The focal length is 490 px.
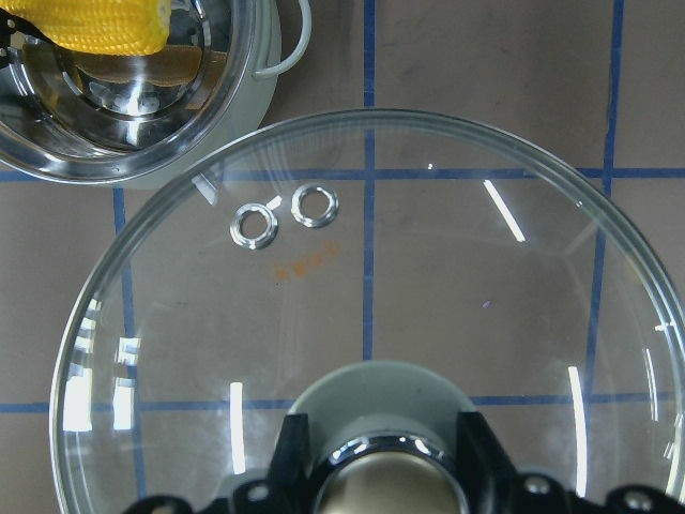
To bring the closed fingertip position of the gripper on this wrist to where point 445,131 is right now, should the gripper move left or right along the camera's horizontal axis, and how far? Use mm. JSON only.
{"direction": "right", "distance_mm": 27}

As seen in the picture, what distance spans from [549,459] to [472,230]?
22.9 cm

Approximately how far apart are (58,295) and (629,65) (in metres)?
0.598

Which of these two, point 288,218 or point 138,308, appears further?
point 288,218

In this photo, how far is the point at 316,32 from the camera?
0.456 m

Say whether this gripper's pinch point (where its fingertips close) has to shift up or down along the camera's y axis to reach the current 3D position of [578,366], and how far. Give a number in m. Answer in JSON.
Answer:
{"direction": "down", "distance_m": 0.041}

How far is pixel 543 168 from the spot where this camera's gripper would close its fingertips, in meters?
0.118

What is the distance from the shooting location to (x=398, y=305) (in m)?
0.493

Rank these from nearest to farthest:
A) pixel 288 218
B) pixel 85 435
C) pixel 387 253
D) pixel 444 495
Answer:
pixel 444 495
pixel 85 435
pixel 288 218
pixel 387 253

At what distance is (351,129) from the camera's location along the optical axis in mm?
200

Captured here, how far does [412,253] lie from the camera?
482 mm

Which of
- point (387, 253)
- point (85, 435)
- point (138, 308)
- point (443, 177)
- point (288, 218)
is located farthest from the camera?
point (387, 253)

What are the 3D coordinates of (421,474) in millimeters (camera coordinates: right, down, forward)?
(18, 55, 122)

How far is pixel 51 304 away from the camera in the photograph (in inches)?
19.34

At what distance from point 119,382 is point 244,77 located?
0.218 metres

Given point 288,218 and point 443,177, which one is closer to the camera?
point 288,218

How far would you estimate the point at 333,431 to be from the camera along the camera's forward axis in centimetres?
13.9

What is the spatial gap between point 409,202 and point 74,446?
0.337 meters

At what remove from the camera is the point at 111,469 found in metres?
0.195

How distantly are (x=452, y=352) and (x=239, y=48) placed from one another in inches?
13.70

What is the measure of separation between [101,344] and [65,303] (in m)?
0.349

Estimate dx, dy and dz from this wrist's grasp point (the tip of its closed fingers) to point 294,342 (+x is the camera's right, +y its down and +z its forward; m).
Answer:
(-0.061, 0.022, 0.300)

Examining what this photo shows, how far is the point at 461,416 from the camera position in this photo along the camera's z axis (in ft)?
0.486

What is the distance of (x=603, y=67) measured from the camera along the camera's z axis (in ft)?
1.534

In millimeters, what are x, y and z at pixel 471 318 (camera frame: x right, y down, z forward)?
(124, 66, 503)

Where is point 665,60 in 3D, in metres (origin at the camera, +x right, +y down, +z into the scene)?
(0.301, -0.184, 0.467)

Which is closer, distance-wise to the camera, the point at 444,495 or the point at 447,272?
the point at 444,495
